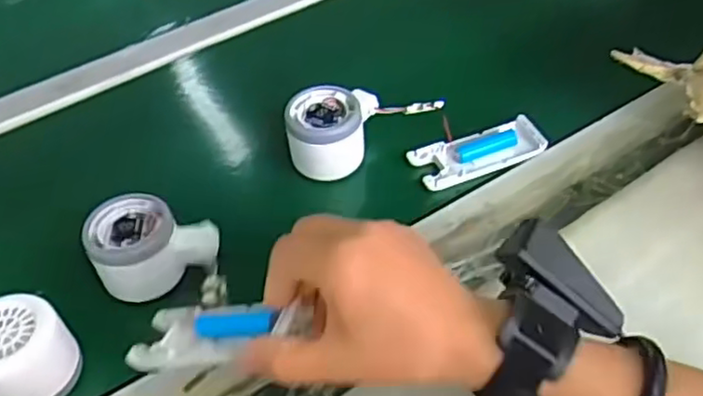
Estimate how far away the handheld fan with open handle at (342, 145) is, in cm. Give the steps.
Edge pixels: (285, 128), (546, 149)
Real size ≈ 20.7 cm
Size in pixels = sqrt((546 - 285)^2 + (149 - 128)^2) = 262 px
Focal length ≈ 690 px
Depth = focal length * real size / size in pixels = 690 * 20.7 / 262 = 54.5 cm
